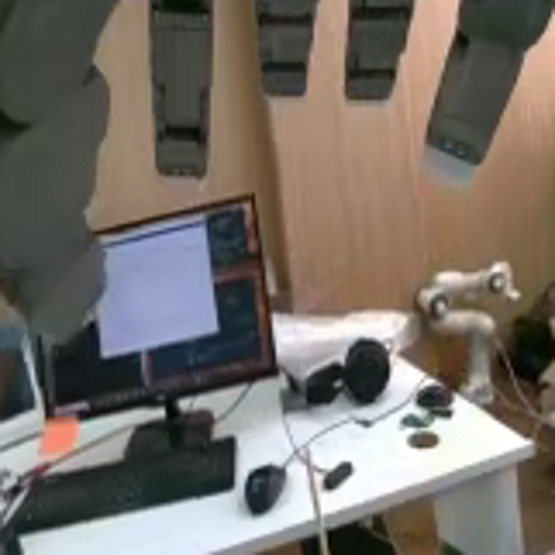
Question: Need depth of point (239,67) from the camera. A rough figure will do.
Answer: about 266 cm

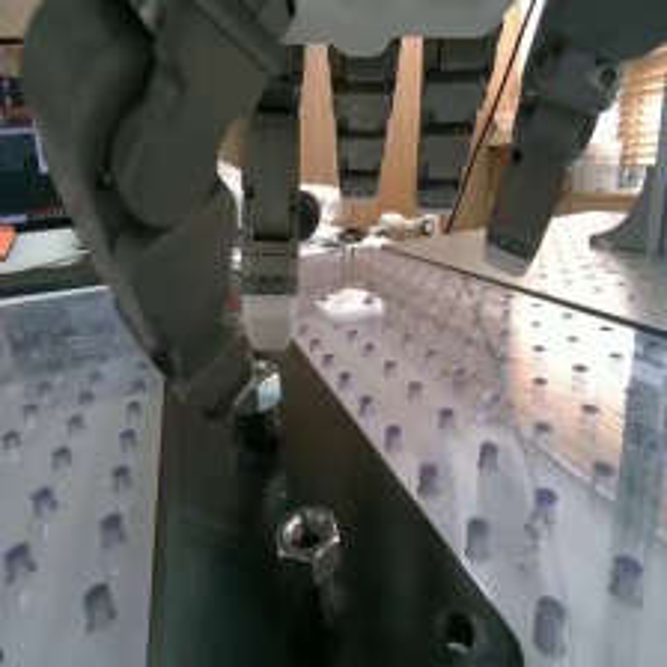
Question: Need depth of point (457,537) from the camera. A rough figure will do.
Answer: about 11 cm

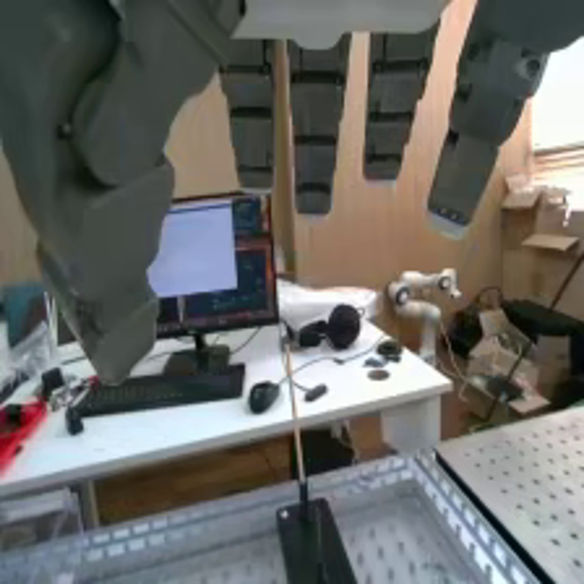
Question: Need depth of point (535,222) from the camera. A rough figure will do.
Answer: about 285 cm

